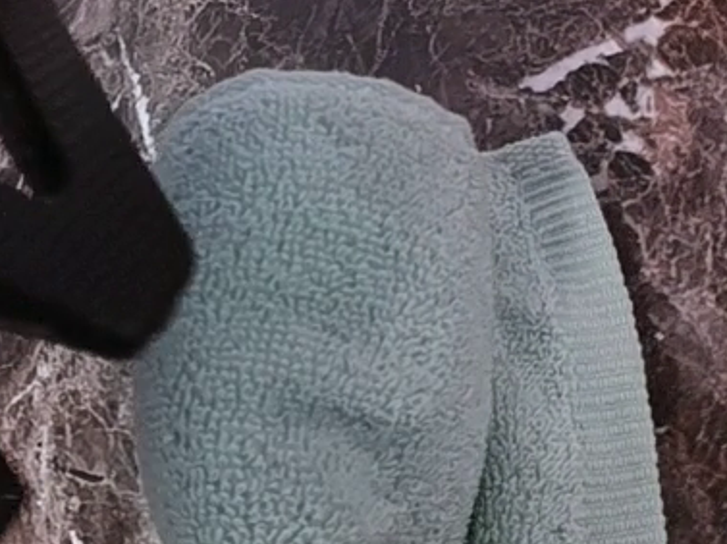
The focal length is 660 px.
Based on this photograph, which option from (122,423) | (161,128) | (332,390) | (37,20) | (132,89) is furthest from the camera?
(132,89)

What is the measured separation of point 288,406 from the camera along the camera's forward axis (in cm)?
8.0

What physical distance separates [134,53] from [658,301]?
224 mm

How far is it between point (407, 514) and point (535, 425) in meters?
0.031

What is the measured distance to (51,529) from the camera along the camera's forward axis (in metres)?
0.171

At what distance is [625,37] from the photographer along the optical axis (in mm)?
141

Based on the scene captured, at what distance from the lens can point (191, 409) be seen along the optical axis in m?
0.080

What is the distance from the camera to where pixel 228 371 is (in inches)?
3.17

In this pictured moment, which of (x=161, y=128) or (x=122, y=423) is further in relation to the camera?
(x=161, y=128)

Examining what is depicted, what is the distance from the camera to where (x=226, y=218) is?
0.282 ft

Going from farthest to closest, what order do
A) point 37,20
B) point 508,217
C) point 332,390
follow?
point 508,217, point 332,390, point 37,20

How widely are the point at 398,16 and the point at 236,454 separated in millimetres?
143

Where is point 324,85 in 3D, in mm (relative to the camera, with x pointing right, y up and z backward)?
(-5, 28, -96)

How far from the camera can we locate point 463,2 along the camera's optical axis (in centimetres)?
17.0

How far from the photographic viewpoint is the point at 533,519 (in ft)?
0.324

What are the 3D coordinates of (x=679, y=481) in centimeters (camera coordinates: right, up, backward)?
(5.6, -3.6, -10.3)

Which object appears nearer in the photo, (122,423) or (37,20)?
(37,20)

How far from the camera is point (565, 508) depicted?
100 millimetres

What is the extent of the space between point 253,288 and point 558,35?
0.358 feet

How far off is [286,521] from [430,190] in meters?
0.051

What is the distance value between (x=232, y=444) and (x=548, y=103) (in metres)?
0.107

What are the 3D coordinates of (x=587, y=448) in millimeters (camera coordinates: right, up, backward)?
(38, -29, -105)

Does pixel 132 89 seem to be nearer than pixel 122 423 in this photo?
No
